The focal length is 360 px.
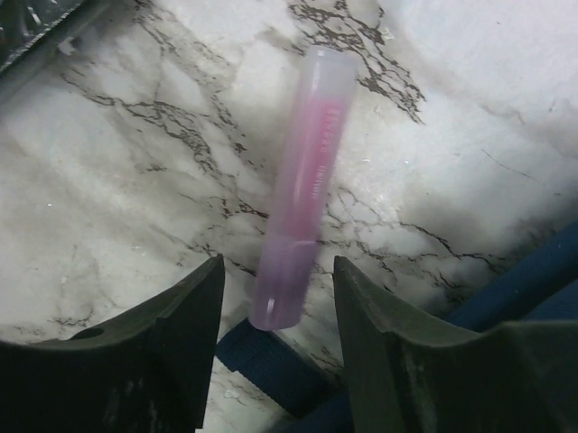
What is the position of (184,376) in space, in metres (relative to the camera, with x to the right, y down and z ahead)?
(-0.029, 0.042, 0.095)

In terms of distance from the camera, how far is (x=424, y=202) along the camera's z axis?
164 millimetres

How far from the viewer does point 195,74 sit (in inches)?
5.49

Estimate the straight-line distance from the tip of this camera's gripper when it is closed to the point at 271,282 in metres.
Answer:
0.015

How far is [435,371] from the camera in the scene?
0.047 metres

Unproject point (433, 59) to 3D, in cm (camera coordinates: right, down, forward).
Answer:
(5.9, -6.7, 14.6)

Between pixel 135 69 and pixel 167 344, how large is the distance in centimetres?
10.8

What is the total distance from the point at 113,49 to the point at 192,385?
0.125 metres

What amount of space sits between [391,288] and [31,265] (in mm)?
166

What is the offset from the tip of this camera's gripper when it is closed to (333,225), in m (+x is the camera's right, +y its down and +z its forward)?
(0.025, -0.016, 0.014)

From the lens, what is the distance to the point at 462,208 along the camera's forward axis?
0.166 meters

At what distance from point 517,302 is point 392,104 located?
92mm

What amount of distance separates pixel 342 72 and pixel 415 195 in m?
0.064

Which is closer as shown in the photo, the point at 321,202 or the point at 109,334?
the point at 109,334

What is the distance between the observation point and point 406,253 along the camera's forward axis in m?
0.170

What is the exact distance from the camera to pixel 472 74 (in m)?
0.149

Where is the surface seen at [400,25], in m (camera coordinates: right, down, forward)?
(0.044, -0.078, 0.141)

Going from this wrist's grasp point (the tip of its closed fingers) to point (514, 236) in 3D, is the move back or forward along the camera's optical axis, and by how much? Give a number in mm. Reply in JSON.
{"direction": "forward", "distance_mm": 24}

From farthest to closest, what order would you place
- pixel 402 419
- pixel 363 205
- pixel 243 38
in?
pixel 363 205 > pixel 243 38 > pixel 402 419

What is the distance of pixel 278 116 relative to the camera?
5.78 inches

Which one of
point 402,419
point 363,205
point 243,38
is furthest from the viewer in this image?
point 363,205

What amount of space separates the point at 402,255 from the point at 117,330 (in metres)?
0.131

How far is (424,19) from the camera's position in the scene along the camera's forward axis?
0.142 m

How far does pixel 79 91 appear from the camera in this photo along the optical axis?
137mm

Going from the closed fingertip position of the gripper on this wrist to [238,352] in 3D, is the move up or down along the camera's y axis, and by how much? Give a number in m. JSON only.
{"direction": "down", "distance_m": 0.045}

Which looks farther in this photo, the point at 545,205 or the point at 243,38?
the point at 545,205
